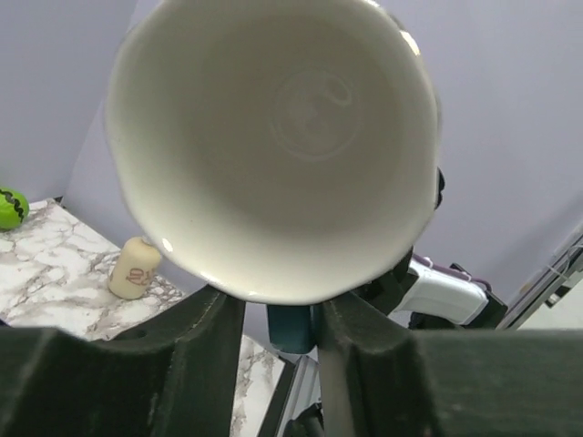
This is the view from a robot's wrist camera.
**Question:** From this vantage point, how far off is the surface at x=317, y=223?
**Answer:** roughly 0.126 meters

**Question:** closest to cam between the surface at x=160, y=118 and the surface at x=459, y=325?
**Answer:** the surface at x=160, y=118

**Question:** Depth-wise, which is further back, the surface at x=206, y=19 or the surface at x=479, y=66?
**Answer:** the surface at x=479, y=66

